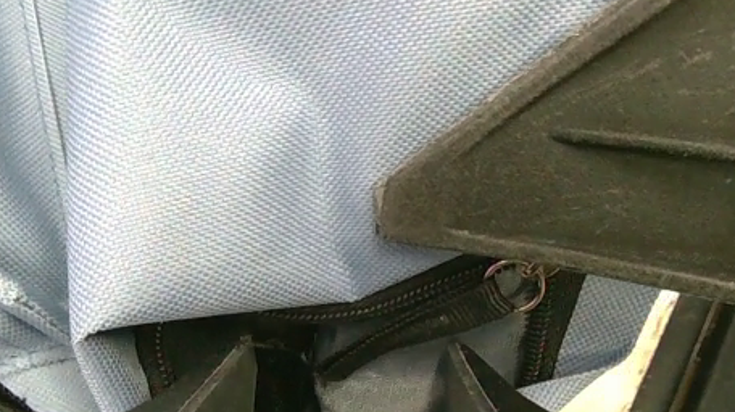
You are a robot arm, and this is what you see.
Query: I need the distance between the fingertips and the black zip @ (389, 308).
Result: about 21 millimeters
